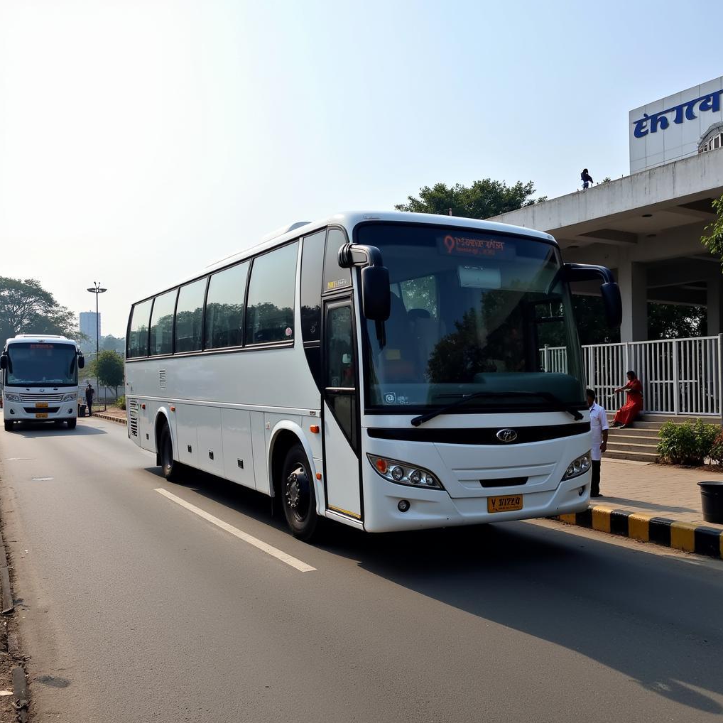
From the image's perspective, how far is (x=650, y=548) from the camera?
749cm

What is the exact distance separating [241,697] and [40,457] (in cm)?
1445

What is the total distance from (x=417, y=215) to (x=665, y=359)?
980cm

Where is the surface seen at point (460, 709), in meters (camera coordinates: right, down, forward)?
(0.48, 1.70, 3.70)

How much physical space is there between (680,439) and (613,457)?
172 cm

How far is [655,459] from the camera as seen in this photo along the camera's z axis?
1301 centimetres

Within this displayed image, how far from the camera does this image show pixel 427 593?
5.78m

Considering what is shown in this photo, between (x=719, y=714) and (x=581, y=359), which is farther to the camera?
(x=581, y=359)

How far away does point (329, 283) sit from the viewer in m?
6.77

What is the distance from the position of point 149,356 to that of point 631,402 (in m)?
9.07

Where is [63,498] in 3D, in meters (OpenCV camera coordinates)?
(-4.17, 1.92, 10.61)

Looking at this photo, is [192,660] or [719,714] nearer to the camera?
[719,714]

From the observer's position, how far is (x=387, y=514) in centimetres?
593

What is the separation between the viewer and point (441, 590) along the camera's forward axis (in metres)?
5.85

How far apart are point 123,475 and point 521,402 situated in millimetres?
8987

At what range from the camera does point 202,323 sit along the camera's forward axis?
1024 centimetres

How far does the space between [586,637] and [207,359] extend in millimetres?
6418

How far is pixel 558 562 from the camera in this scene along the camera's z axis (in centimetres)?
679

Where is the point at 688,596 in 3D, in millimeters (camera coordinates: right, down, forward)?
(2468, 1776, 5729)

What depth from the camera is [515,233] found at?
6904mm

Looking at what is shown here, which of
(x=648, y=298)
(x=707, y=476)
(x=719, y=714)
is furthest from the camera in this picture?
(x=648, y=298)

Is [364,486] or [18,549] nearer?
[364,486]

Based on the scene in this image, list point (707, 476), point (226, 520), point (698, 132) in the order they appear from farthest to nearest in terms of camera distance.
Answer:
point (698, 132)
point (707, 476)
point (226, 520)
